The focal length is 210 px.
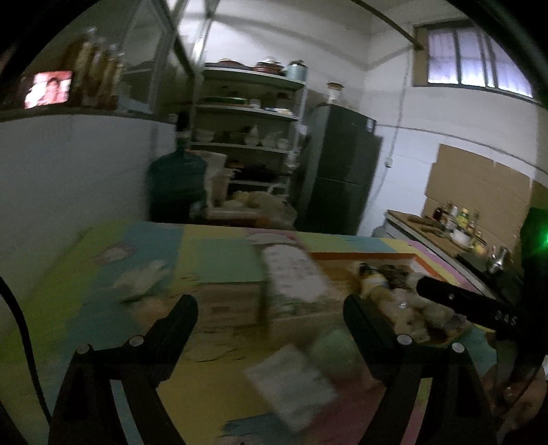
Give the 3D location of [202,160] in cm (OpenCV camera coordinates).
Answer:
(-33.4, -37.0, 91.4)

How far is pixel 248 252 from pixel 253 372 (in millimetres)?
134

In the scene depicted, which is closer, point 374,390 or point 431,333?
point 374,390

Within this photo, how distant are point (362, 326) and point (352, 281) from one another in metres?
0.266

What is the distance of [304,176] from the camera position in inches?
82.23

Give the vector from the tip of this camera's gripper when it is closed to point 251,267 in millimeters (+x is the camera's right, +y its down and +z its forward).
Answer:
(-22, -4, 90)

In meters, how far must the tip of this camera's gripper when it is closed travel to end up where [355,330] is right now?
0.058

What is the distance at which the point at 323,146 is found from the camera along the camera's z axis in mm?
1740

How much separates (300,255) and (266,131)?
2002 mm

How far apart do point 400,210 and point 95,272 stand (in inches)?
83.72

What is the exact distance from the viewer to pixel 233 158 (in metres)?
1.988

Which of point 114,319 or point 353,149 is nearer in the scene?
point 114,319

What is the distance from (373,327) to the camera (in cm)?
7.9

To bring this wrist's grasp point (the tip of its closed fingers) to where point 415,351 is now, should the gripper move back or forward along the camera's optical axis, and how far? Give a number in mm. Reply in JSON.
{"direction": "back", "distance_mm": 71}

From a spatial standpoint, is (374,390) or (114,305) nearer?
(374,390)

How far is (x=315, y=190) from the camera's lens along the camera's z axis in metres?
1.930

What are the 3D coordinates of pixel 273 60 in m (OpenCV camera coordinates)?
(0.011, -1.698, 1.462)

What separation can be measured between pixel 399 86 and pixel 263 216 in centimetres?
206.6

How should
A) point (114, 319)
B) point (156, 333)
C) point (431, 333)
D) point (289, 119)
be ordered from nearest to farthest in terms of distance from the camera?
point (156, 333), point (114, 319), point (431, 333), point (289, 119)

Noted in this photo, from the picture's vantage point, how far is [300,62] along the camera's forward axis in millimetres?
1482

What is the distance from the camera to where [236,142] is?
184.5 centimetres

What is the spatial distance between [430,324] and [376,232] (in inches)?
60.15

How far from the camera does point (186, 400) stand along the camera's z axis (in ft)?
0.428

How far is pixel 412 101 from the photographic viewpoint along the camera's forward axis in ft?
4.479

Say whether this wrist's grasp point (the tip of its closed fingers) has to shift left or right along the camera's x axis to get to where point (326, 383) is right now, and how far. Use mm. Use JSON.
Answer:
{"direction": "right", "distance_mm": 48}

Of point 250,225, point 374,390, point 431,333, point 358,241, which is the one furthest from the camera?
point 250,225

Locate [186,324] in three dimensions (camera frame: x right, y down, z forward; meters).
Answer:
(-0.042, 0.042, 0.090)
